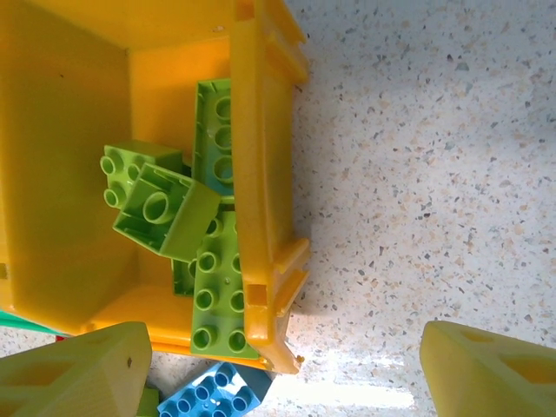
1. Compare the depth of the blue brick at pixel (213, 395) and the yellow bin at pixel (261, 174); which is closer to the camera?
The yellow bin
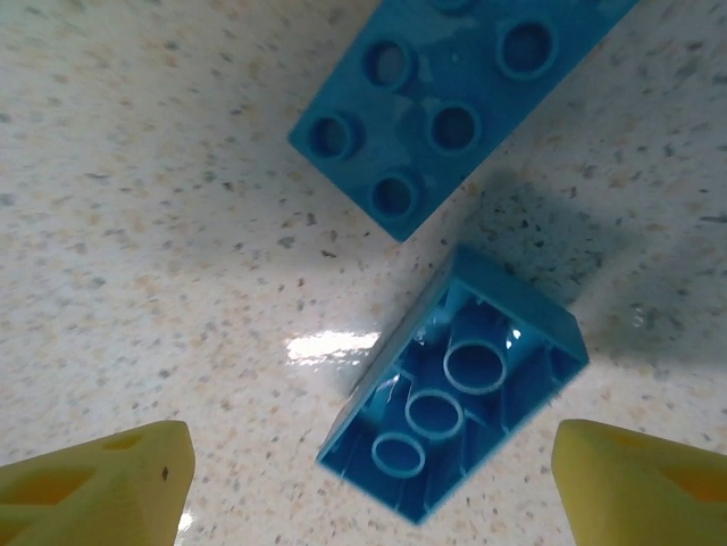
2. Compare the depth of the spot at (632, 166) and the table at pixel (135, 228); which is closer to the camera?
The spot at (632, 166)
